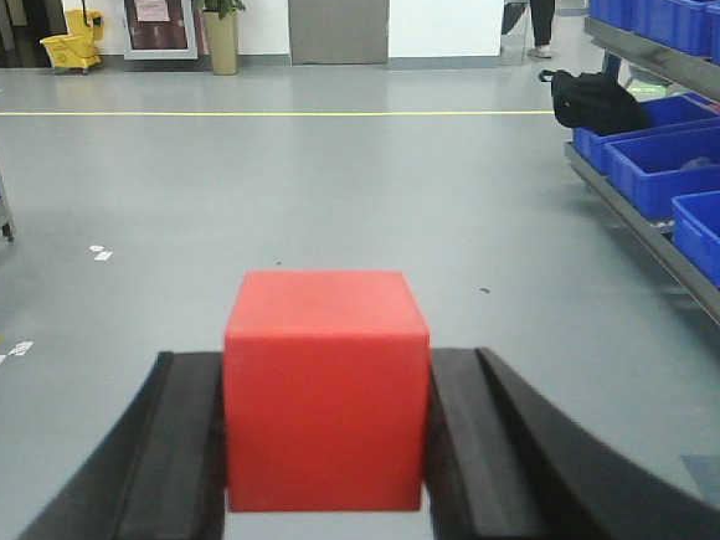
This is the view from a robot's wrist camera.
### If you read the photo like a line of Hebrew text, does the large blue plastic bin at <683, 112> come after or before the middle?
before

### Moving the large blue plastic bin at <683, 112> away from the photo's centre by pulling: which side is the puller on, right or left?
right

